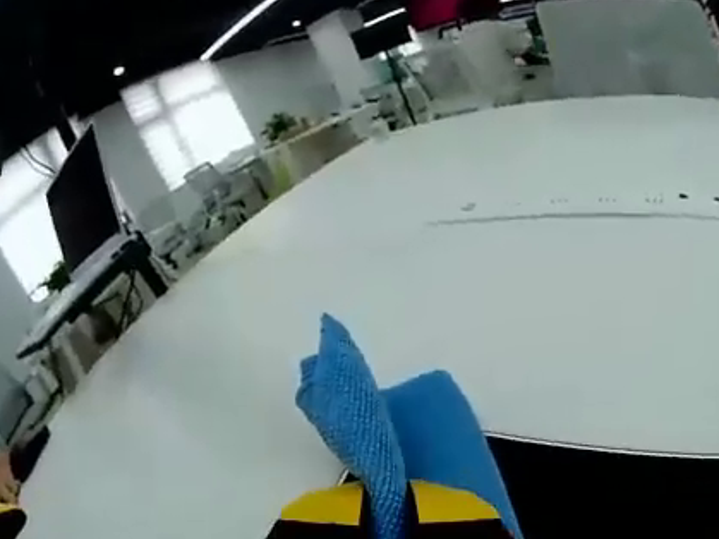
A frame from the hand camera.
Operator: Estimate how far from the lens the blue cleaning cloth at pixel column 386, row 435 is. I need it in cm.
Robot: About 10.1 cm
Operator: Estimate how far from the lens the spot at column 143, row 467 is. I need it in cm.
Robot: About 19.5 cm
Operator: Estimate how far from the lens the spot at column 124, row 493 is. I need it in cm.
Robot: About 17.9 cm
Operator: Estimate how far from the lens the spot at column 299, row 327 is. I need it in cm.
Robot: About 26.7 cm
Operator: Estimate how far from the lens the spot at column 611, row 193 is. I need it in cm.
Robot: About 25.0 cm
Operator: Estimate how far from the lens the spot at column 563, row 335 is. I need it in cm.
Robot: About 15.7 cm
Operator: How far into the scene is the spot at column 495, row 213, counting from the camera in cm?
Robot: About 29.7 cm
